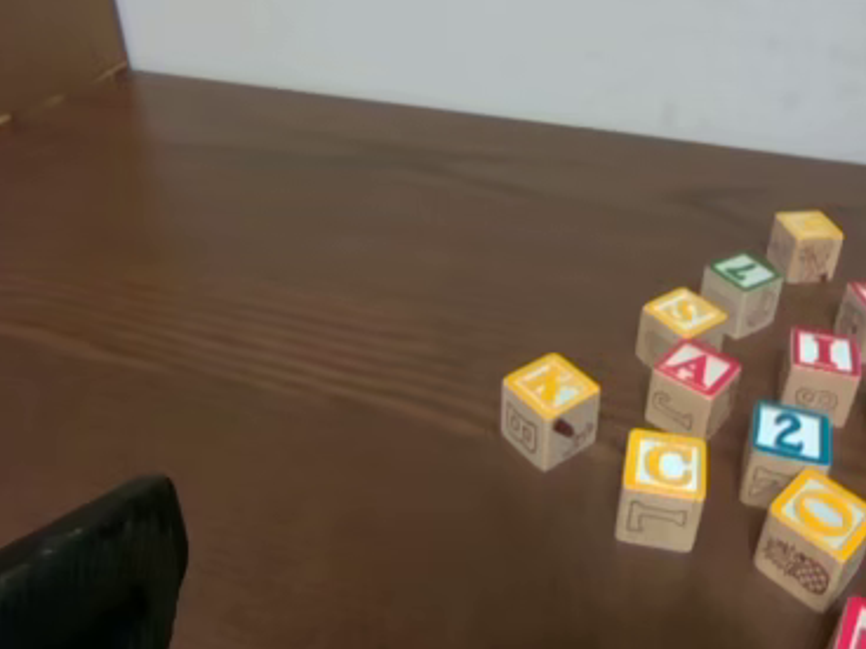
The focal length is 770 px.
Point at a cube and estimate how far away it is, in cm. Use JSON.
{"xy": [664, 492], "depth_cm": 26.8}
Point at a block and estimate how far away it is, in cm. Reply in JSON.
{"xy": [549, 391], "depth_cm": 31.0}
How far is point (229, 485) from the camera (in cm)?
29.9
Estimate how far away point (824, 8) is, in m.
0.544
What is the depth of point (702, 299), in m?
0.370
